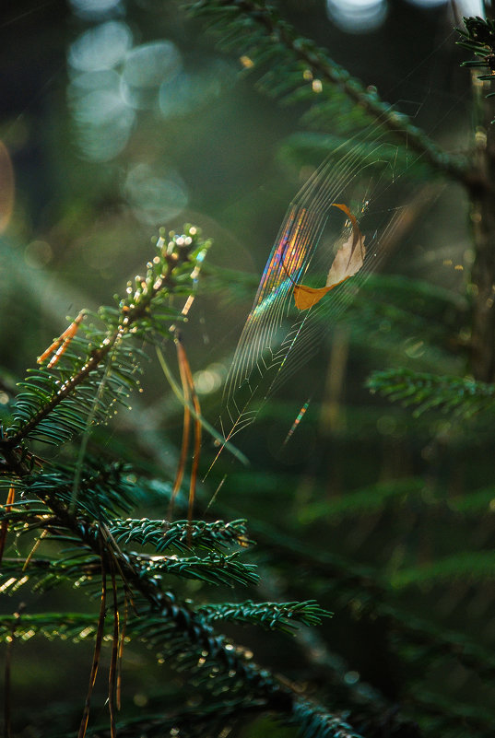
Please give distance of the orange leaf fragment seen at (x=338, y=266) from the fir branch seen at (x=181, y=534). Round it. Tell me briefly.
Around 13cm, point to point.

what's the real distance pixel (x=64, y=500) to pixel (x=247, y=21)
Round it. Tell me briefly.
Approximately 23cm.

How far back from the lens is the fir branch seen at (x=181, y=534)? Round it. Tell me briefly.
23cm from the camera.

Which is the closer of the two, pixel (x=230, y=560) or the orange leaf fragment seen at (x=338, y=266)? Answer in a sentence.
Pixel (x=230, y=560) is nearer the lens.

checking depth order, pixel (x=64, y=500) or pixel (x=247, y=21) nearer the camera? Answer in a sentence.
I'd say pixel (x=64, y=500).

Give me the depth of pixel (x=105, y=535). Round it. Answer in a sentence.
I'd say 24cm.

